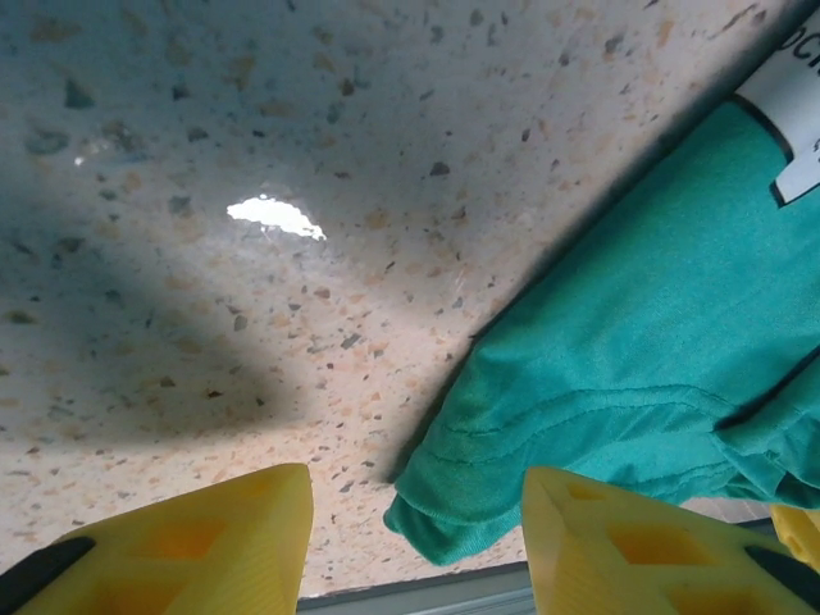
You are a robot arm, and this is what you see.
Question: Which vertical rule-of-thirds line is the teal cloth seen at (x=668, y=327) farther from: left or right?
Answer: left

Question: After flipping this image so top swaps with bottom, is the teal cloth seen at (x=668, y=327) on the left or right?
Answer: right

Question: If the white tag seen at (x=784, y=89) swapped spots with whatever lies at the centre of the frame, would the white tag seen at (x=784, y=89) head left or right?
Answer: left

